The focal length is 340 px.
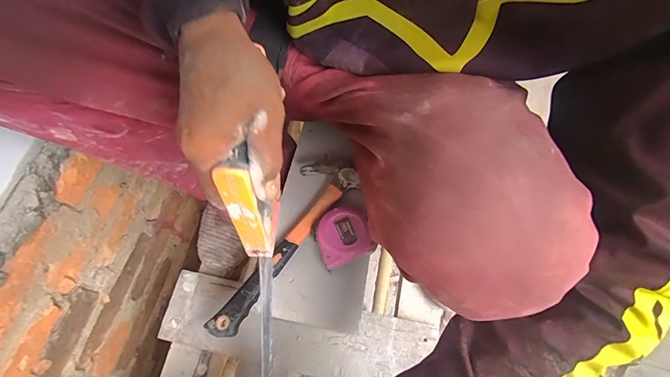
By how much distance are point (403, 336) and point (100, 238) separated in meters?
0.479

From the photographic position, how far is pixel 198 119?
0.214m

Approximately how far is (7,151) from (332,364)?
0.483m

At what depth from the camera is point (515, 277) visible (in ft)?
0.528

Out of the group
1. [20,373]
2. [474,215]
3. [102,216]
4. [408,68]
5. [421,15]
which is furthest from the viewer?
[102,216]

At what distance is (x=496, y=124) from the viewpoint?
18.3 cm

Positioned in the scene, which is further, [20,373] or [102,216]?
[102,216]

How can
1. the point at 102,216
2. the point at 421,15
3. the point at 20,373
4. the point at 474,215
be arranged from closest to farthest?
the point at 474,215 → the point at 421,15 → the point at 20,373 → the point at 102,216

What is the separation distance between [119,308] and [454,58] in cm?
65.1

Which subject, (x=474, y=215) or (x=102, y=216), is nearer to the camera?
(x=474, y=215)

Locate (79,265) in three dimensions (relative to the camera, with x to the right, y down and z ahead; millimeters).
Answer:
(-361, 108, 486)

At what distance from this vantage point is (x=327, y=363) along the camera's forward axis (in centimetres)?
50.0

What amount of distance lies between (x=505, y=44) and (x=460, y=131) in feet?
0.326

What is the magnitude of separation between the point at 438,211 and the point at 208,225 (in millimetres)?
482

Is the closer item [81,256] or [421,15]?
[421,15]

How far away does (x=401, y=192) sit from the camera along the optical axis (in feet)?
0.596

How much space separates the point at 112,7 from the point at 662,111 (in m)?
0.375

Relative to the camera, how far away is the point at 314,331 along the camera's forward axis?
52.2 centimetres

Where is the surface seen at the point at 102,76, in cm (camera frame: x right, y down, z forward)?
(-19.1, -9.3, 28.3)

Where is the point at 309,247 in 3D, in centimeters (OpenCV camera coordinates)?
(-3.6, 8.4, 48.7)

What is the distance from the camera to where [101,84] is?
0.286 metres

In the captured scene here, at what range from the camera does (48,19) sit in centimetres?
24.4

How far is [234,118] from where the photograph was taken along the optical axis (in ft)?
0.709
